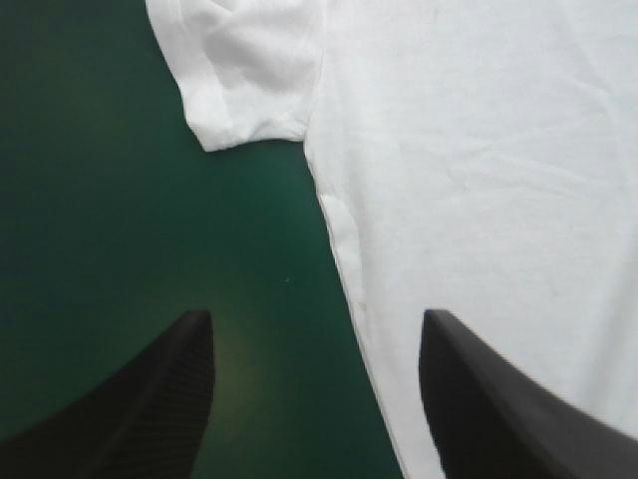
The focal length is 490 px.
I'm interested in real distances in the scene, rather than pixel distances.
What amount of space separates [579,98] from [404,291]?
13.7 cm

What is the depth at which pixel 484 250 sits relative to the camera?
26.4 cm

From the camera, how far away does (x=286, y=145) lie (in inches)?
11.22

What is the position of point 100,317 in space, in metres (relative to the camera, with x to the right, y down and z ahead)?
(-0.130, 0.062, 0.300)

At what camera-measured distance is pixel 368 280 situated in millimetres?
271

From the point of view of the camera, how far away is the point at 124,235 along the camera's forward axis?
30.0cm

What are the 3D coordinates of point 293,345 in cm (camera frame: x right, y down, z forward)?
(-1.2, 7.5, 28.1)

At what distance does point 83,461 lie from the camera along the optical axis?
6.1cm

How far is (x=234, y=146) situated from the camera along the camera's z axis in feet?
0.951

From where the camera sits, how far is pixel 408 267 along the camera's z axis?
269mm

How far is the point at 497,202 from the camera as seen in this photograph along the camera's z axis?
26.4 cm

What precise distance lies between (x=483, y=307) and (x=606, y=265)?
0.211 feet

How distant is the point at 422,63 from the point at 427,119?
31 millimetres

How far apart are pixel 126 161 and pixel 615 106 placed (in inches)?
10.83

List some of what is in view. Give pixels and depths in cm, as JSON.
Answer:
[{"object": "sleeve", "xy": [248, 70], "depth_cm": 28.0}]
